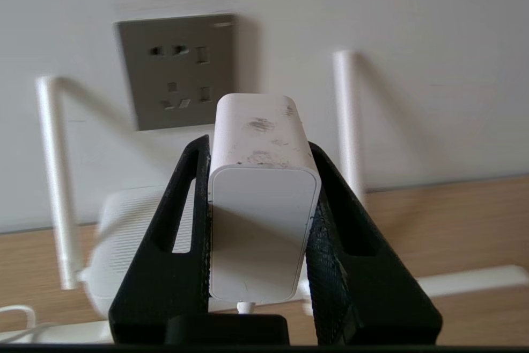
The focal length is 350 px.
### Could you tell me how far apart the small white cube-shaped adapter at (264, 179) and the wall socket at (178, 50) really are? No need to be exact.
21cm.

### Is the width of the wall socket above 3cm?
Yes.

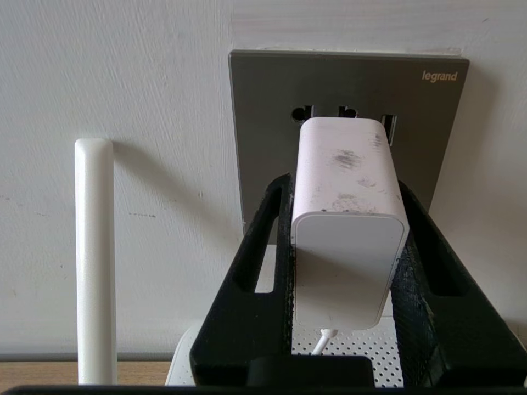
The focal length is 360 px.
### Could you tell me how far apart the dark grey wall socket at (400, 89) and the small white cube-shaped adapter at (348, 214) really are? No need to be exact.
7cm.

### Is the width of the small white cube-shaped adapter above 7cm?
No.

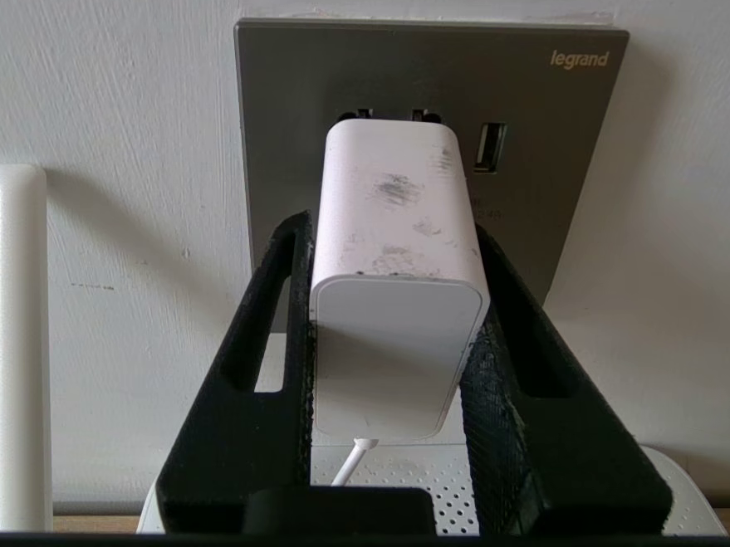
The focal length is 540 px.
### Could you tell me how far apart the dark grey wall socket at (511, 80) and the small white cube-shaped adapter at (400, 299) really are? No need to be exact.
6cm.

